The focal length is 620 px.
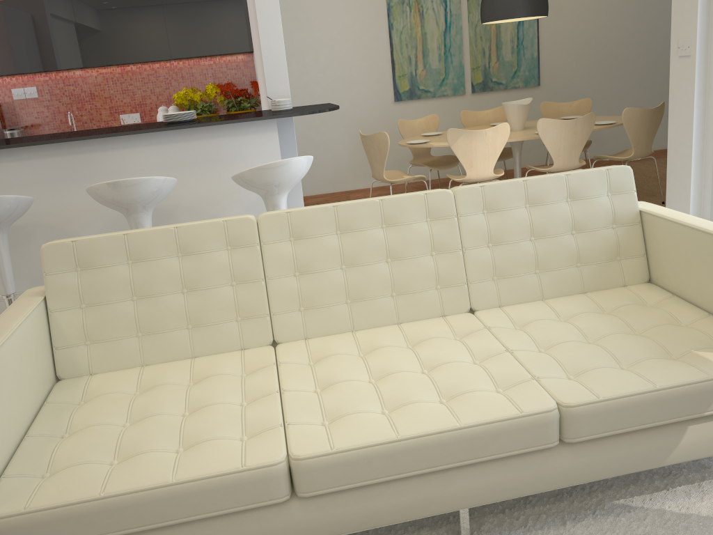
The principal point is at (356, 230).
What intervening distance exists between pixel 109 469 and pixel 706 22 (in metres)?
4.22

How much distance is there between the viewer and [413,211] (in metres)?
2.43

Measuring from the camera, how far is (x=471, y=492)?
177 cm

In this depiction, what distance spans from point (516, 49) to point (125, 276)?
19.2ft

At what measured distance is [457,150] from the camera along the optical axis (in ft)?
16.2

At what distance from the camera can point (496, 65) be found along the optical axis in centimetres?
697

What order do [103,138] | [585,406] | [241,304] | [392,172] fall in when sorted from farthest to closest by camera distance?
[392,172] → [103,138] → [241,304] → [585,406]

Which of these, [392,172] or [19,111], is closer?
[392,172]

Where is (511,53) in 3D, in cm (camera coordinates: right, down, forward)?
(175, -201, 696)

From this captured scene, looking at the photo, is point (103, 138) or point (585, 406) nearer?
point (585, 406)

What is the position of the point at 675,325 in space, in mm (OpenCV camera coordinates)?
(1128, 335, 2183)

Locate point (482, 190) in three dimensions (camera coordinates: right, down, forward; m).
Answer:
(0.51, -0.16, 2.47)

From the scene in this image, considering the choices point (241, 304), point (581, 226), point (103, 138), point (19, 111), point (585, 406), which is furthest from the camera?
point (19, 111)

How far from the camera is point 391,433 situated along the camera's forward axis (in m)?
1.71

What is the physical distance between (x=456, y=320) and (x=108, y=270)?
1.32 meters

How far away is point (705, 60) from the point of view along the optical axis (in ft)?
13.2

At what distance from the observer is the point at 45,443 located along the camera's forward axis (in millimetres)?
1838

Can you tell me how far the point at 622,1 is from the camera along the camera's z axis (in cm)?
708

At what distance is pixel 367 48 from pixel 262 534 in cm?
576

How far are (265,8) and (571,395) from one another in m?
3.24

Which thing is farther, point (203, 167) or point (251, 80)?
point (251, 80)

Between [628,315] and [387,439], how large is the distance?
113 centimetres

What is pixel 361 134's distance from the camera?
213 inches
